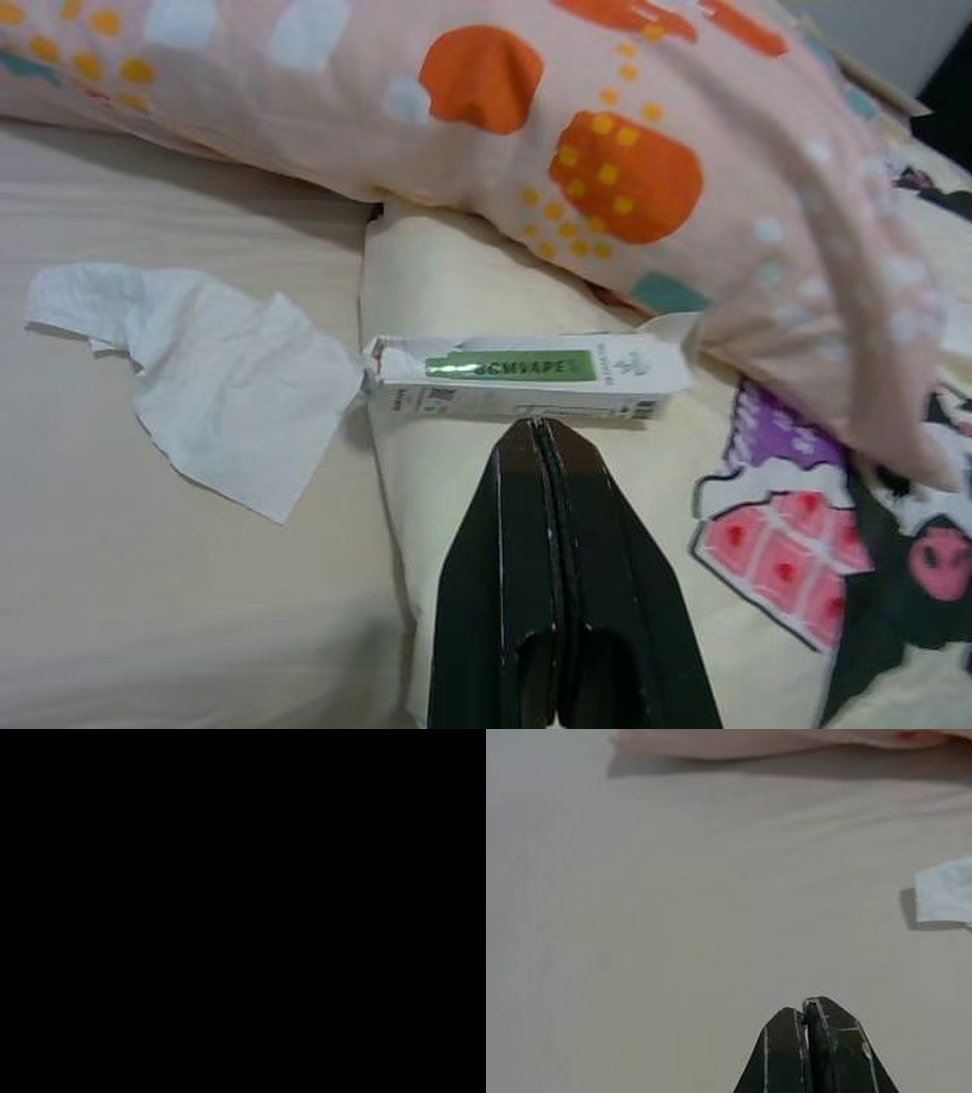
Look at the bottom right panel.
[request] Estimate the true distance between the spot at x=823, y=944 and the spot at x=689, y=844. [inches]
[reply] Approximately 4.8 in.
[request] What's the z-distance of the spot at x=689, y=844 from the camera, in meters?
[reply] Somewhere near 0.379 m.
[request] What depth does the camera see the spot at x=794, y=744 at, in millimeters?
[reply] Looks like 399 mm.
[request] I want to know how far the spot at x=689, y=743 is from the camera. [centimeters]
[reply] Roughly 39.5 cm from the viewpoint.
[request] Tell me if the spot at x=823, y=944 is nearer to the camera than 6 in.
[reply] No.
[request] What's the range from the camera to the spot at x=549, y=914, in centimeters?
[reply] 36.2 cm from the camera.
